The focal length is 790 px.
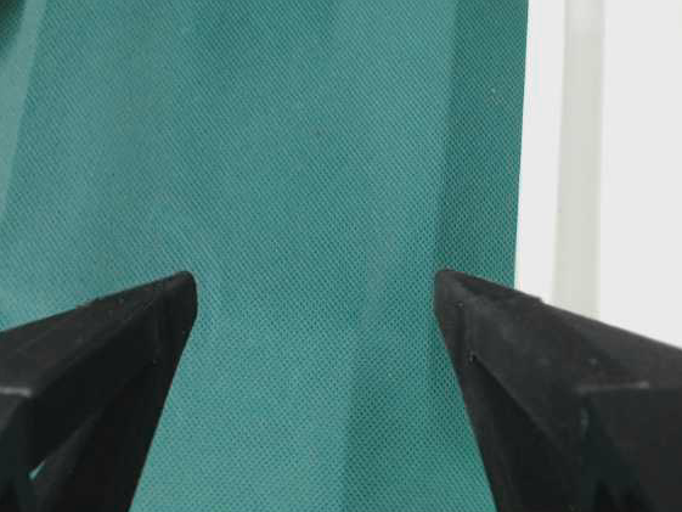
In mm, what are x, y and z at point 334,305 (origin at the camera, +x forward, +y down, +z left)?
(241, 15, 2)

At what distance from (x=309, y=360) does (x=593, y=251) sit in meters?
0.10

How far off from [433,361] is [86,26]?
0.15m

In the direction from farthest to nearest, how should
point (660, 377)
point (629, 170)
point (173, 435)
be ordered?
point (629, 170)
point (173, 435)
point (660, 377)

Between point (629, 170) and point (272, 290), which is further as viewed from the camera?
point (629, 170)

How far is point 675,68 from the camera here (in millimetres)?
271

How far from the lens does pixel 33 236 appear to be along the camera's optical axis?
0.761 ft

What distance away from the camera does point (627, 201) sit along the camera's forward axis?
26.0 cm

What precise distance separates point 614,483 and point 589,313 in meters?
0.18

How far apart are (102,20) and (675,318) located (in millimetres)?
205

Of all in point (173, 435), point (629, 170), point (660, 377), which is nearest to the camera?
point (660, 377)

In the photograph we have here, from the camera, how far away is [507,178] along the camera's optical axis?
10.09 inches

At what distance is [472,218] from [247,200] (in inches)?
2.81

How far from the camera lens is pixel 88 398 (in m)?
0.11

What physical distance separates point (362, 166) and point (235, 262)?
2.00 inches

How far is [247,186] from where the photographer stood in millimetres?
245

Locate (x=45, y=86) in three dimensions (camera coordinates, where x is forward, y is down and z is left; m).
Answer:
(0.241, -0.052, 0.091)

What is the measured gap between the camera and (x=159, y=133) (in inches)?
9.59

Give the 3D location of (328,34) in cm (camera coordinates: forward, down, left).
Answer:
(25.8, -7.2, 0.4)

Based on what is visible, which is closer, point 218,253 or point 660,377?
point 660,377

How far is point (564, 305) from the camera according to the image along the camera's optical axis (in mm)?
250

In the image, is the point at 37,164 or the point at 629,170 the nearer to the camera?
the point at 37,164

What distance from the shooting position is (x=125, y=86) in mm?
245
